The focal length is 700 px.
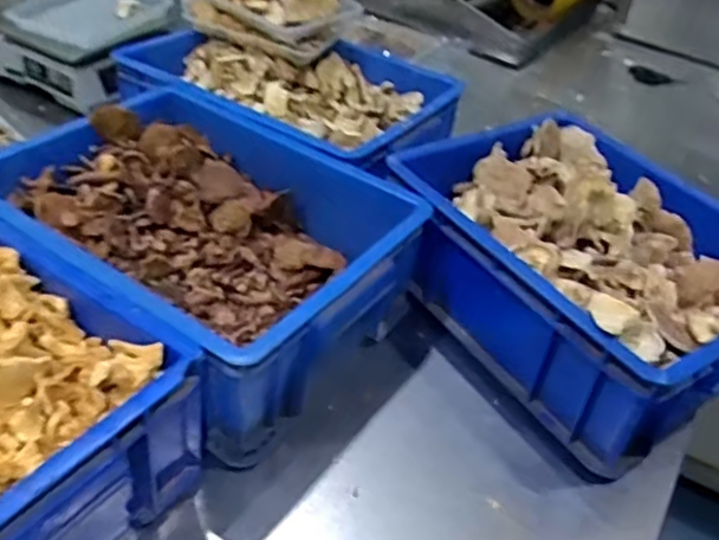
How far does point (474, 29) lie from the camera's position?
1.349 m

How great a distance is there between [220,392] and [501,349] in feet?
0.853

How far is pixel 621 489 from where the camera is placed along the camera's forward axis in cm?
55.9

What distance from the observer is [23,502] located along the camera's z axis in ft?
1.229

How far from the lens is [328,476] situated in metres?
0.537

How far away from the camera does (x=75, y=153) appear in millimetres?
672

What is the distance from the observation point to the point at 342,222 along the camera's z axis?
688 mm

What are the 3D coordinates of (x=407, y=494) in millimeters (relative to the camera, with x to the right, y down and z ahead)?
(37, 172, 538)

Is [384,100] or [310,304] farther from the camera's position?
[384,100]

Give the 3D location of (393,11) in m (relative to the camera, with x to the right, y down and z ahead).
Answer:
(0.077, -0.587, 1.592)

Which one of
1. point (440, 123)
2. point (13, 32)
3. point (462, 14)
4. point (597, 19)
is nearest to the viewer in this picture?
point (440, 123)

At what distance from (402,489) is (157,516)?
18.0 cm

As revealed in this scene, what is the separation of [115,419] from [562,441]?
1.167 ft

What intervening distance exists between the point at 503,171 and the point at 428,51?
690 millimetres

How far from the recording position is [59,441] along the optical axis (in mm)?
423

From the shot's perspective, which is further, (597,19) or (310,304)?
(597,19)

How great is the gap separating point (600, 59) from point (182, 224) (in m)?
1.066

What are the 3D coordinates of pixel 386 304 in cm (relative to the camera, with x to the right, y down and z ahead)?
(2.6, 3.4, 67.5)

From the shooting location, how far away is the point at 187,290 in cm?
62.0

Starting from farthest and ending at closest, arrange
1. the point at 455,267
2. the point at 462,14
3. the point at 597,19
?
the point at 597,19 → the point at 462,14 → the point at 455,267

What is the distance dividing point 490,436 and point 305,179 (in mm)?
302

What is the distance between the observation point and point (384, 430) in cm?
58.1
